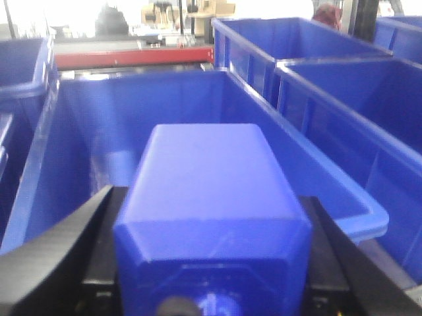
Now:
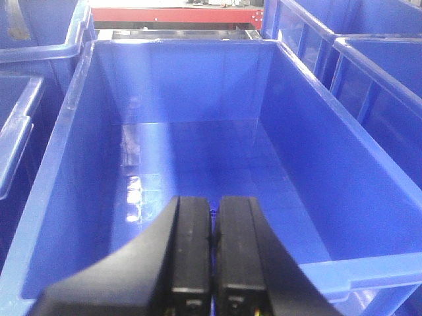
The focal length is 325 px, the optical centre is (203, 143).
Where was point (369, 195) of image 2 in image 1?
[311, 187]
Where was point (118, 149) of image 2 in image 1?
[87, 180]
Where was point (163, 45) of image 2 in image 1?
[123, 80]
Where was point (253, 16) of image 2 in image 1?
[209, 52]
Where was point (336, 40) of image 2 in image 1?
[276, 65]
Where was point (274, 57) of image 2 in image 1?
[225, 83]
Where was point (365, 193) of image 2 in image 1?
[308, 186]
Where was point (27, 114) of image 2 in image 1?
[1, 145]
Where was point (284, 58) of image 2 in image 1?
[233, 83]
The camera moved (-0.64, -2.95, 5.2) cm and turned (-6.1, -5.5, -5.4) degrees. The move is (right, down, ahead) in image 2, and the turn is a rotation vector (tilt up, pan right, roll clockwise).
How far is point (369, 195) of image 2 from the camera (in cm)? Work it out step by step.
Same point in image 1: (311, 187)
Lens distortion: small
With the camera's turn undone = (311, 187) rotated by (6.1, 5.5, 5.4) degrees = (342, 165)
Shift in y = 165 - 195 = -30 px
Pixels from centre = 165 - 143 = 22 px
Depth = (focal length × move down - pixels from centre × move ahead) / shift = (325 × (-2.95) - 22 × 5.2) / (-30) = (-958.75 - 114.4) / (-30) = -1073.15 / (-30) = 35.8 cm
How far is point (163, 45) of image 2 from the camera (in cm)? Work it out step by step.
Same point in image 1: (123, 80)
Lens distortion: small
With the camera's turn undone = (123, 80) rotated by (6.1, 5.5, 5.4) degrees = (162, 39)
Shift in y = 39 - 45 = -6 px, too small to triangulate
Depth ≈ 57.9 cm
